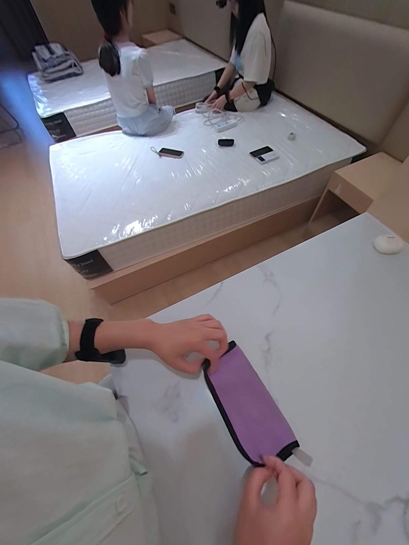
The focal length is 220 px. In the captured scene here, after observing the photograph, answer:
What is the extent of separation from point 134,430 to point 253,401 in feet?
0.715

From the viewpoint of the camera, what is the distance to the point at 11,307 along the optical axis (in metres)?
0.298

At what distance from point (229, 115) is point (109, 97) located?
40.06 inches

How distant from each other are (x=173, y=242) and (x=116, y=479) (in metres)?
1.158

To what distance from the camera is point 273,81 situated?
5.452ft

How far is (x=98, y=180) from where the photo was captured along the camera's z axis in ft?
4.628

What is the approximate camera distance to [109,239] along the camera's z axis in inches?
44.71

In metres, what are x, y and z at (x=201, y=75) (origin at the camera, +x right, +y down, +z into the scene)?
(-0.029, -1.855, 2.072)

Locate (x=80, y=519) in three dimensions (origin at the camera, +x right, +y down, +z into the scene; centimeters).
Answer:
(-10.7, 21.2, 18.9)

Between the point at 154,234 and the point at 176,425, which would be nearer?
the point at 176,425

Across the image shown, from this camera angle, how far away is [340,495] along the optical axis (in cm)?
33.9

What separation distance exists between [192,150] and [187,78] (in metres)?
1.169

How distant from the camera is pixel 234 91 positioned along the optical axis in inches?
61.88

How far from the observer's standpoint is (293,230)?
1594 mm

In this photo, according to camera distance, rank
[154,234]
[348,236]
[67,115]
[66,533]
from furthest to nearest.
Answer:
[67,115] > [154,234] > [348,236] > [66,533]

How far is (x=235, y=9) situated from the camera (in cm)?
136.8

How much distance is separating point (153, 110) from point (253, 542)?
194.8 centimetres

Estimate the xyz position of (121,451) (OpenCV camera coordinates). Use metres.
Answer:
(-0.101, 0.217, 0.267)

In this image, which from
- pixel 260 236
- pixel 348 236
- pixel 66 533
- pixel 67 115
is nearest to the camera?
pixel 66 533

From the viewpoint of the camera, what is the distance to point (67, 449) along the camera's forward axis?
22.1 cm

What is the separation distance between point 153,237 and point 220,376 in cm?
94.1

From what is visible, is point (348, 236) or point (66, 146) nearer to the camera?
point (348, 236)

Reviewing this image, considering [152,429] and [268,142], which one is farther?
[268,142]
